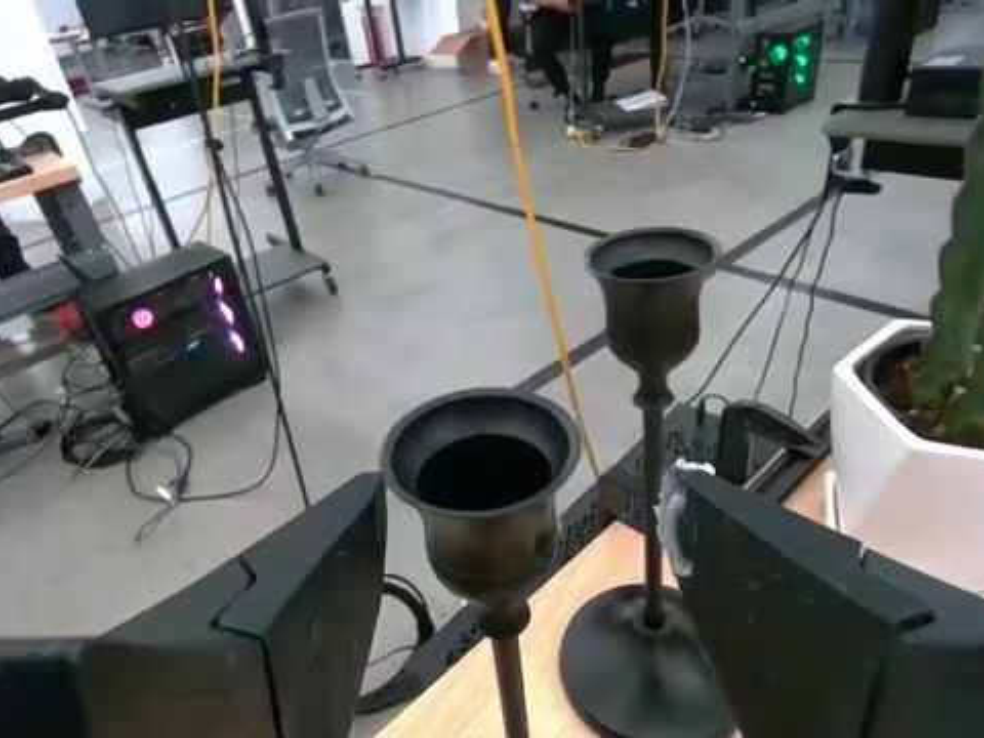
In the end effector frame, what up/down move lines me up with the black candle holder at <642, 687>?
=> down: 0.123 meters
How far in front of the end effector tip, along its axis, is the black candle holder at <642, 687>?
=> 0.080 meters
From the jaws, how far left or right is the black candle holder at <642, 687>?
=> right: 0.053 meters
